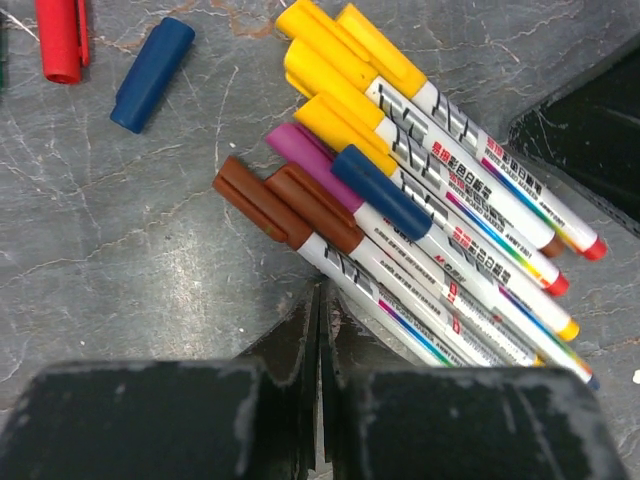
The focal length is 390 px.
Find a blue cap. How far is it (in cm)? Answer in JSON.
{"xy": [170, 40], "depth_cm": 13.4}
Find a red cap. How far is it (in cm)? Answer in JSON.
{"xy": [63, 44], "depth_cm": 13.0}
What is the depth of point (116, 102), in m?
0.13
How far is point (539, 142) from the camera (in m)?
0.13
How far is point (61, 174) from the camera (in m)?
0.14
